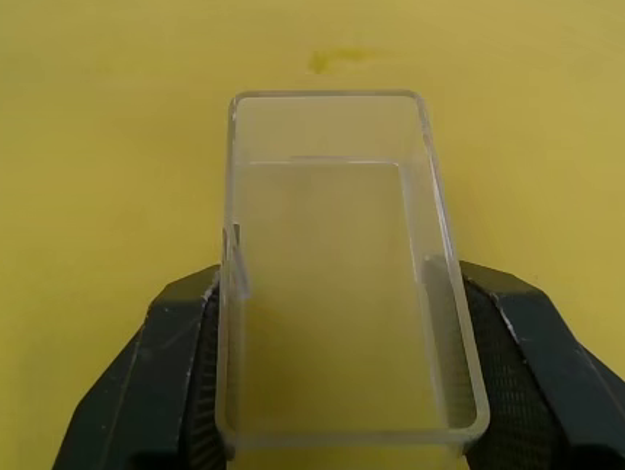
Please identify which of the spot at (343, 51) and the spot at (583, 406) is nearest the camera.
The spot at (583, 406).
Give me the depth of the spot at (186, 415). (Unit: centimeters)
6 cm.
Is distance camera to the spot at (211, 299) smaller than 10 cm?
Yes.
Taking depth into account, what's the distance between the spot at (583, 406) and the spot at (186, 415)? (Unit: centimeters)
4 cm.
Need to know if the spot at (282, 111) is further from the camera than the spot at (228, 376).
Yes.
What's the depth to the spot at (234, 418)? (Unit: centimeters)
8 cm.
